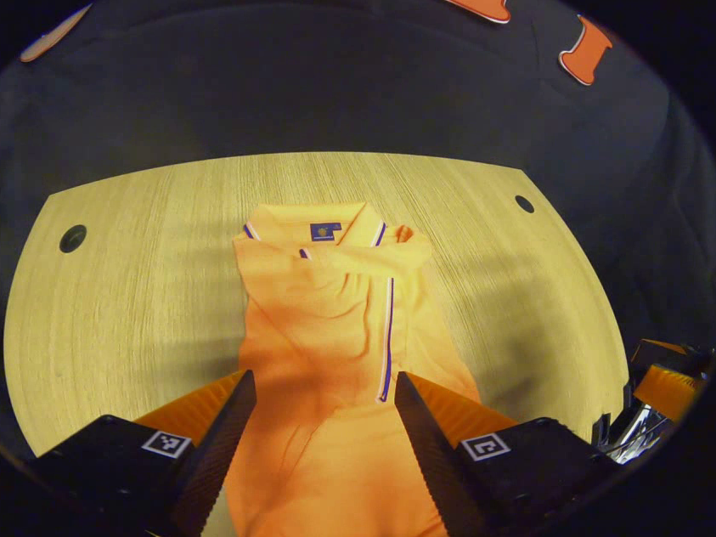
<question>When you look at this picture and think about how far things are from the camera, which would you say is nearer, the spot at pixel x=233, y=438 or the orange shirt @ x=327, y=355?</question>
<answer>Closer: the spot at pixel x=233, y=438</answer>
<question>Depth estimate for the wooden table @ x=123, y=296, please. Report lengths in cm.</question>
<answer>It's 23.7 centimetres away.</answer>
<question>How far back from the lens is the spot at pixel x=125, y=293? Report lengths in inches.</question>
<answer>It's roughly 9.4 inches from the lens.</answer>
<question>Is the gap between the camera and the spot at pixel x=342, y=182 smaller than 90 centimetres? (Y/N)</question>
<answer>Y.</answer>
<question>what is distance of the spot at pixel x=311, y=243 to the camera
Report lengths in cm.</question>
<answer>Depth: 32.8 centimetres.</answer>
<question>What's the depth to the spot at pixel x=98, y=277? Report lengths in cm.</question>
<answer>That's 23.6 centimetres.</answer>
